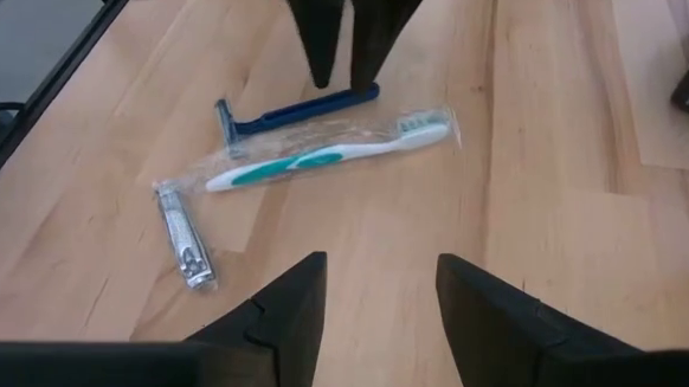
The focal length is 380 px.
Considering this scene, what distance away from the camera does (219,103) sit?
0.29 metres

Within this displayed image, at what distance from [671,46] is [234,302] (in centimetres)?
36.1

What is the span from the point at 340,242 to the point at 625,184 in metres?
0.18

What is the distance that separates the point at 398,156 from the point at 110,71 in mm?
247

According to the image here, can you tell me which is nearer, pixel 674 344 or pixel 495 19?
pixel 674 344

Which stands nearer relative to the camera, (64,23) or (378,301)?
(378,301)

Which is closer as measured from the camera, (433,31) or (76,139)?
(76,139)

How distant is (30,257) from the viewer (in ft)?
0.78

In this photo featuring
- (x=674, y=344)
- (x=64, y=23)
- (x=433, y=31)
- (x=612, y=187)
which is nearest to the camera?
(x=674, y=344)

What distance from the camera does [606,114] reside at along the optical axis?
259 mm

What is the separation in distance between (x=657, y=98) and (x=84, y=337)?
15.45 inches

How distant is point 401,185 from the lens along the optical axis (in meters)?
0.24

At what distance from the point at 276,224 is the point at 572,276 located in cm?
17.2

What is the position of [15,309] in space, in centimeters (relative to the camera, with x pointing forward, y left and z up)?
(22.1, 18.8, -6.6)

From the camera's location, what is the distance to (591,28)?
0.30 metres

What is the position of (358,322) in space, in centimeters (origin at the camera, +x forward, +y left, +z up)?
(20.3, -0.7, -6.9)

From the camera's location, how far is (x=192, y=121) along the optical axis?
0.931 ft

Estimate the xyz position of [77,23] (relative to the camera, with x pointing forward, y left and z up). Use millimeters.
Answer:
(358, 245, 156)

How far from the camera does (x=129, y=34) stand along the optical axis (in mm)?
341

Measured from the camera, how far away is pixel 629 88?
0.27 meters

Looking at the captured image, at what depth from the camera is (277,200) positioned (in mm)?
245

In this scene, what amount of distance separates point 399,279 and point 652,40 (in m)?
0.28

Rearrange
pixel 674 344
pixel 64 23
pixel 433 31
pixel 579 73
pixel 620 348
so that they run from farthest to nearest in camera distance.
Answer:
pixel 64 23 > pixel 433 31 > pixel 579 73 > pixel 674 344 > pixel 620 348
